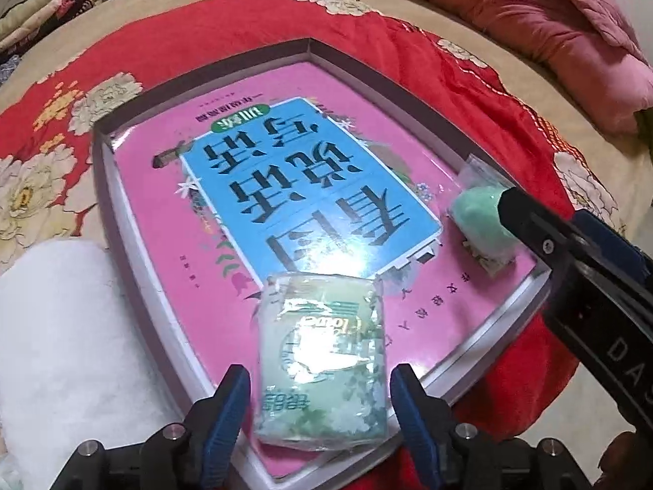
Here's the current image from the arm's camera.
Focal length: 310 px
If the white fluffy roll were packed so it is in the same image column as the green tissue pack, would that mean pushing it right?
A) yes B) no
A
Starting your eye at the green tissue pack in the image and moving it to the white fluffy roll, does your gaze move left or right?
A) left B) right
A
